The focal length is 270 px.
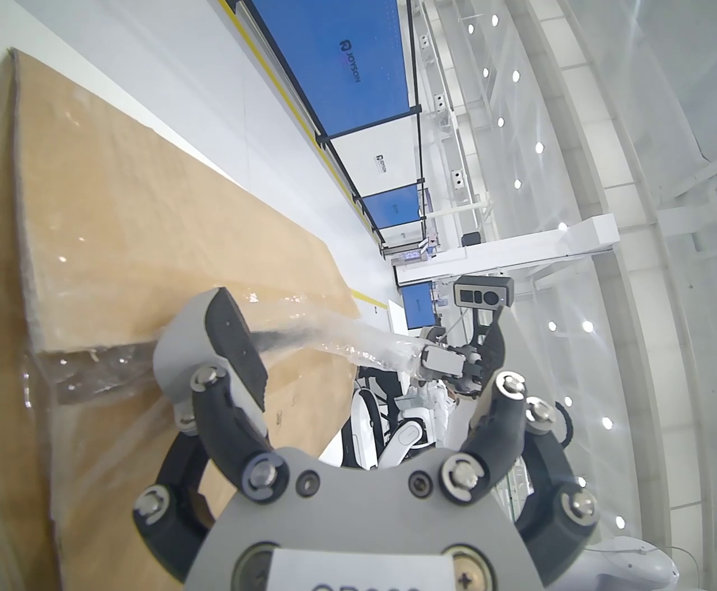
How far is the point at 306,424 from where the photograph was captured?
22.9 cm

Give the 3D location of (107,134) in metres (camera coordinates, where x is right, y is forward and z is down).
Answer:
(-0.110, 0.106, -0.069)

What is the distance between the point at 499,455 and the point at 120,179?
16.7 cm

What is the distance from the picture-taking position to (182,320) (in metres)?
0.09

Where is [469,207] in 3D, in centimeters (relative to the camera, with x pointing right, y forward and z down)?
(242.9, 617.2, -205.8)

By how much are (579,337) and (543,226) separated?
238.7 cm

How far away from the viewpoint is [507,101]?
18.503 feet

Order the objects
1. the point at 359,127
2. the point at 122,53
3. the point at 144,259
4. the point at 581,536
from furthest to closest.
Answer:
the point at 359,127 → the point at 122,53 → the point at 144,259 → the point at 581,536

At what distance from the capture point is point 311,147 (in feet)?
9.08

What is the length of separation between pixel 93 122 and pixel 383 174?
401.9 cm

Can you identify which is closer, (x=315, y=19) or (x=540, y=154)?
(x=315, y=19)

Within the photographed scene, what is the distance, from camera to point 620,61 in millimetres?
3428

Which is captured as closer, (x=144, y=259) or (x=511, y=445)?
(x=511, y=445)

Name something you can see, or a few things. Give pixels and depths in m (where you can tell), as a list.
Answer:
- box [140,223]: 0.110 m
- tape [348,335]

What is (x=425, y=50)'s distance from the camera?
5.29 m

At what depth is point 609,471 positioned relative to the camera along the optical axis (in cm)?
456.3

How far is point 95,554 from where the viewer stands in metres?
0.08

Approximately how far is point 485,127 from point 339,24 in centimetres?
564.2
